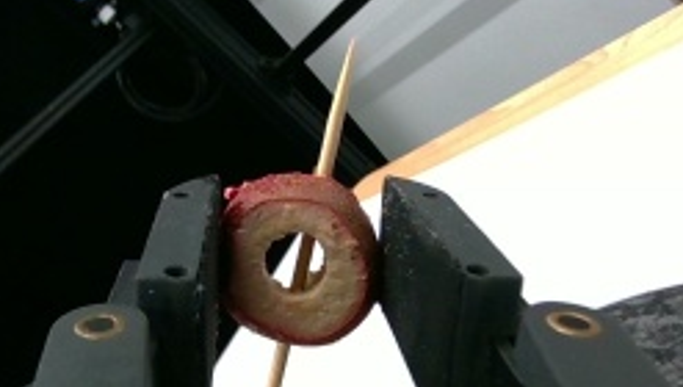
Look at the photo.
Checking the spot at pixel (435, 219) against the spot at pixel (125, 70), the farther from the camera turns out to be the spot at pixel (125, 70).
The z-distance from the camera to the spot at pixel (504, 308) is 2.9 inches.
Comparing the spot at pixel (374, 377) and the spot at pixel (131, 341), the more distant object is the spot at pixel (374, 377).
